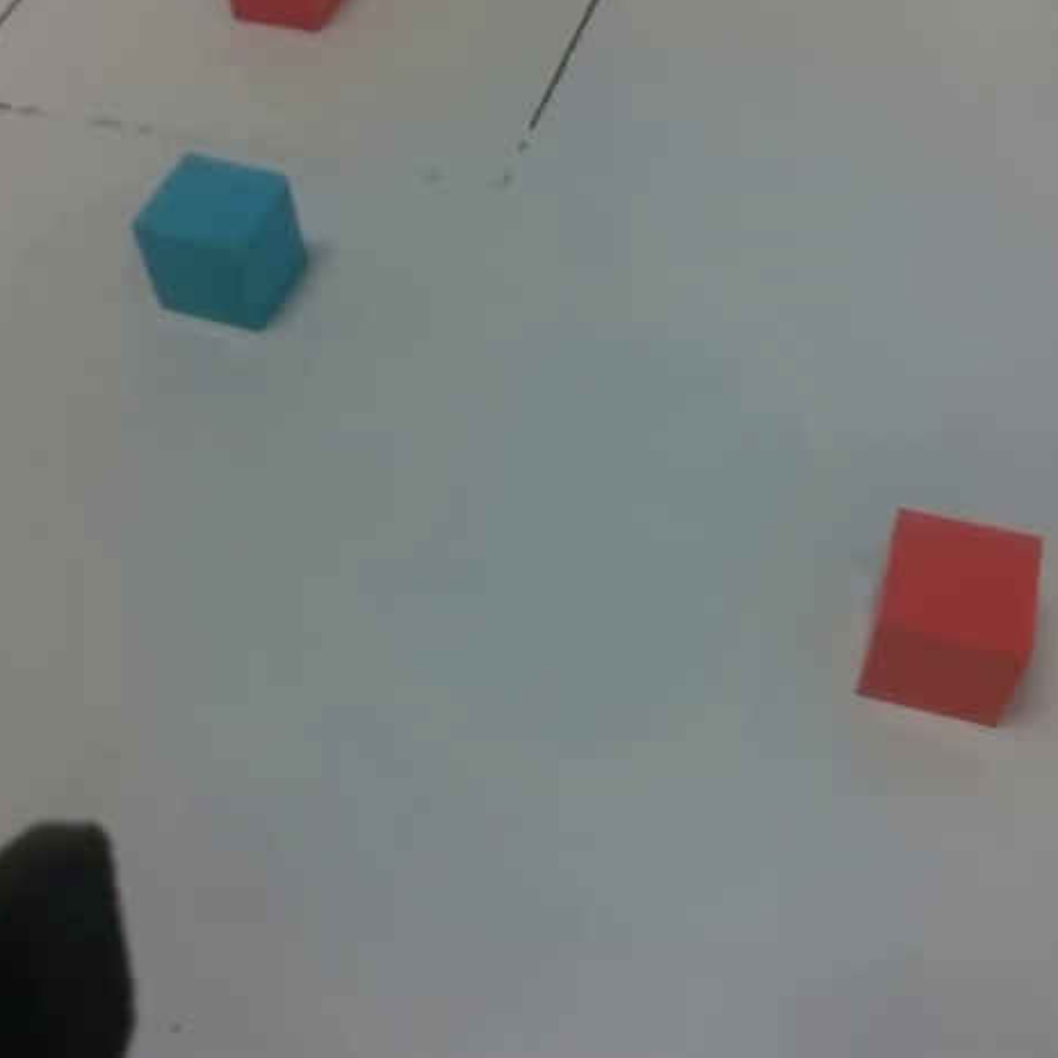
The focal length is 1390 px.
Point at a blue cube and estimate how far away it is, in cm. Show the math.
Location: (222, 247)
Endpoints: (135, 219), (303, 261)
Size in pixels = √((303 − 135)² + (261 − 219)²) = 173 px
Actual size ≈ 6.2 cm
Depth = focal length × actual size ÷ size in pixels = 1390 × 6.2 ÷ 173 = 49.8 cm
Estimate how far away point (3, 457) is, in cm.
46.3
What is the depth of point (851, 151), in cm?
55.9
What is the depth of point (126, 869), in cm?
37.2
